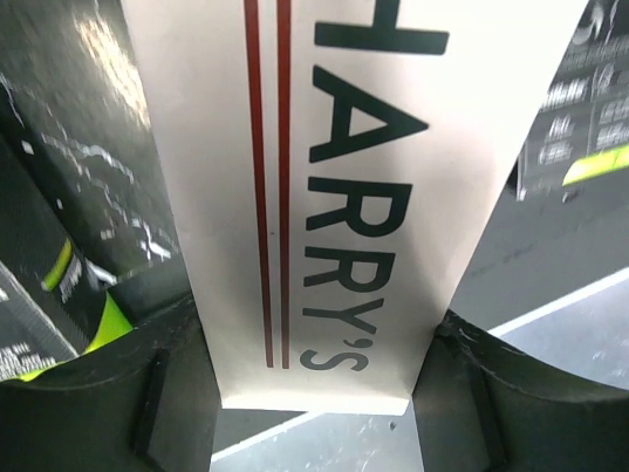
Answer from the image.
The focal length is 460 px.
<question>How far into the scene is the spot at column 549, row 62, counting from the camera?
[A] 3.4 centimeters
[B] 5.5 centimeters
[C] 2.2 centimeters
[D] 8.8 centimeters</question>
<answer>B</answer>
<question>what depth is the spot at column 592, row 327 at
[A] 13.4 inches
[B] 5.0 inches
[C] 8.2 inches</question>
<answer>A</answer>
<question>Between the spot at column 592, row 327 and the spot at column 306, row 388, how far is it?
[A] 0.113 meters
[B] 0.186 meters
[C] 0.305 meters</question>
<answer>C</answer>
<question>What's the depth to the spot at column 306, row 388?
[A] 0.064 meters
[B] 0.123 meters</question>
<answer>B</answer>
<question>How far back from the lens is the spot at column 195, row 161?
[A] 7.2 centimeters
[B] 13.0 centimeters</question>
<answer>A</answer>
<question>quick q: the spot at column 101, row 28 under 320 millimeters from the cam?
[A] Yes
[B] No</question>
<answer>A</answer>
